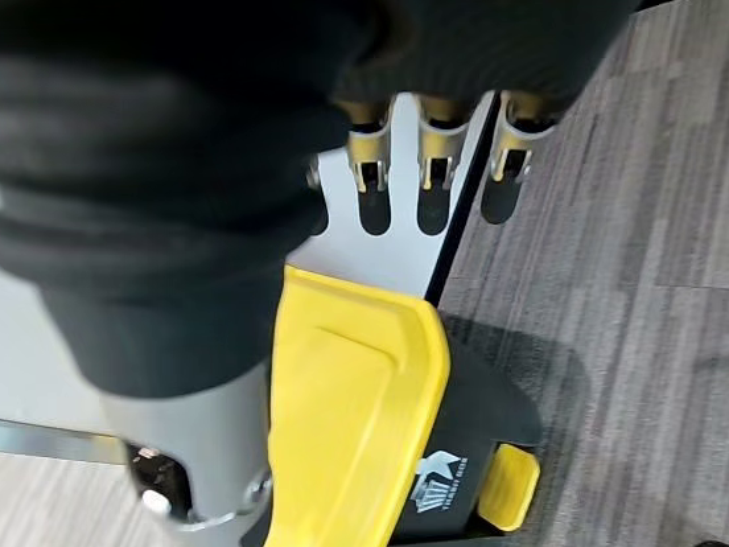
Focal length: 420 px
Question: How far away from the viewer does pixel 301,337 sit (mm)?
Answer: 415 mm, roughly.

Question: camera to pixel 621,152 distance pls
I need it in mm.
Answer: 731 mm, roughly.

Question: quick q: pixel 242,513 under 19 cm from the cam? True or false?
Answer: True.

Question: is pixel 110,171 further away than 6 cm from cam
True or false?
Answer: False.

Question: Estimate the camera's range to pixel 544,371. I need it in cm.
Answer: Close to 64.0 cm.

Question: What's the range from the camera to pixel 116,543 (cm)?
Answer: 109.5 cm, roughly.

